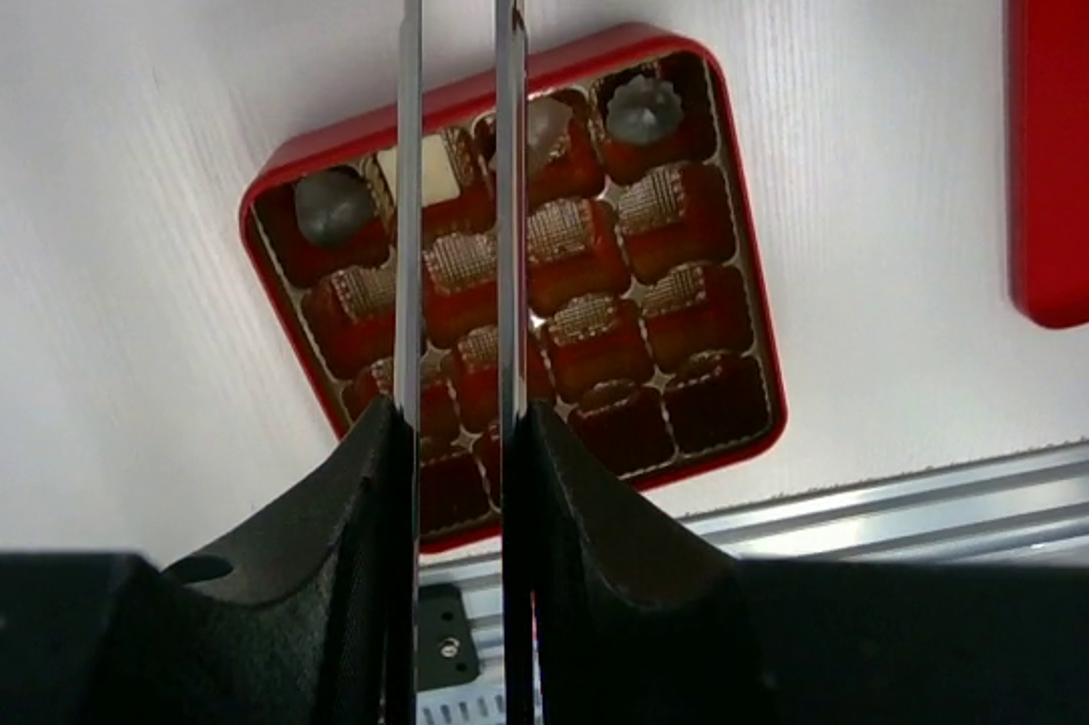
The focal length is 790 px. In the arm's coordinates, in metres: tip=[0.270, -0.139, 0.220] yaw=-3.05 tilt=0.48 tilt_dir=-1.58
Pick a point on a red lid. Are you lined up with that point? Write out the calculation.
Red lid: at (1063, 129)
Where the gripper would land: (438, 183)
Offset right in the image ≈ 0.276 m
Offset up in the image ≈ 0.019 m
Image right, in the arm's axes = (cos(yaw), sin(yaw)) = (cos(-3.05), sin(-3.05)) = (-0.996, -0.091)
Image up, in the arm's axes = (-sin(yaw), cos(yaw)) = (0.091, -0.996)
Move = offset right × image right + offset up × image up = 0.276 × (-0.996, -0.091) + 0.019 × (0.091, -0.996) = (-0.273, -0.044) m
Target = tip + move = (0.270, -0.139) + (-0.273, -0.044) = (-0.003, -0.183) m
Length of the move = √((-0.273)² + (-0.044)²) = 0.277 m
Lined up (within 0.02 m)? 0.277 ≥ 0.02, so no
